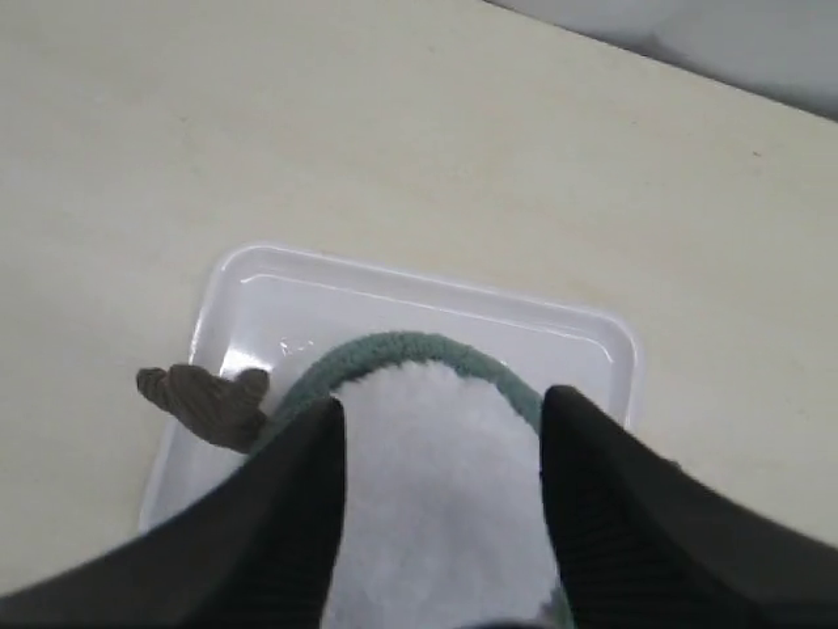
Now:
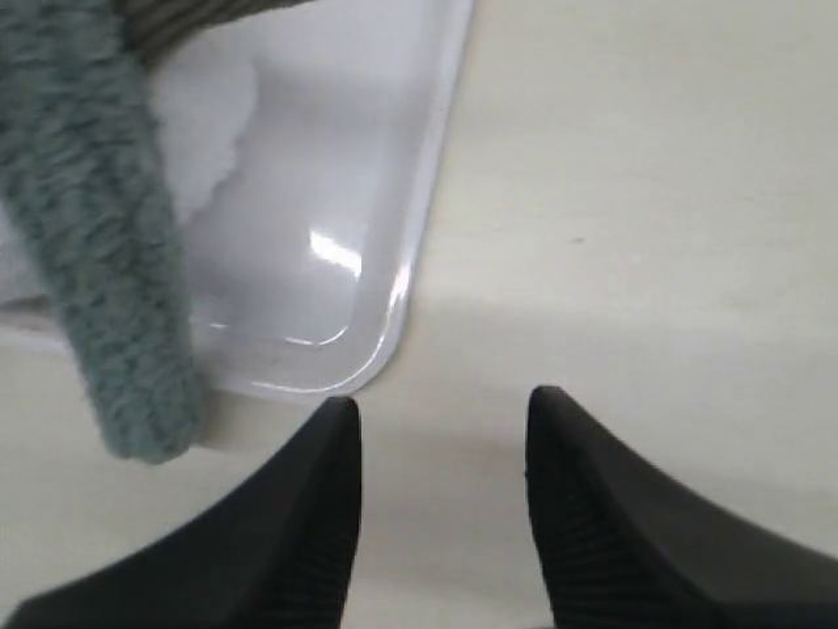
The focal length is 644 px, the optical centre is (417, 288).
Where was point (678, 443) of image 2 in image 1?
out of view
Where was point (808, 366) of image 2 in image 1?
out of view
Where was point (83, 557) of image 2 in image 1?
out of view
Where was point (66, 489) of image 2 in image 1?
out of view
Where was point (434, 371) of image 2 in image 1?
out of view
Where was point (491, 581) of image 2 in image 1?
out of view
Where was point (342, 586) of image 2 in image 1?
on the gripper
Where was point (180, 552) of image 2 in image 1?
on the gripper
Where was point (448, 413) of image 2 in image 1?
out of view
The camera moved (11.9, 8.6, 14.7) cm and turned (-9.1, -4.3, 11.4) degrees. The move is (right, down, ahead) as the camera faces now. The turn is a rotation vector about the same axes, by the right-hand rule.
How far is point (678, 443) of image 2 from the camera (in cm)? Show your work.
Same point in image 1: out of view, so can't triangulate
Estimated depth ~ 22.5 cm
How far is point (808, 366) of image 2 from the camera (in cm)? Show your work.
Same point in image 1: out of view, so can't triangulate
Estimated depth ~ 22.6 cm
